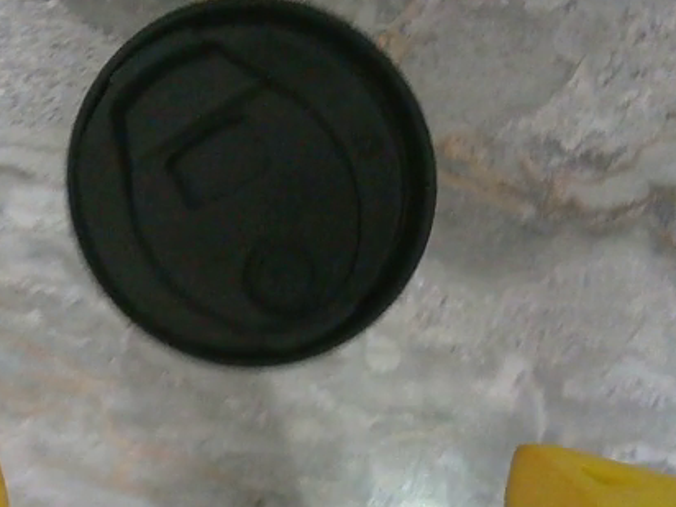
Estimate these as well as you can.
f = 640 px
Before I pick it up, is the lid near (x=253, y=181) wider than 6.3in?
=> nope
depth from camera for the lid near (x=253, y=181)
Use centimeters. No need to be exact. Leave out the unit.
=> 14
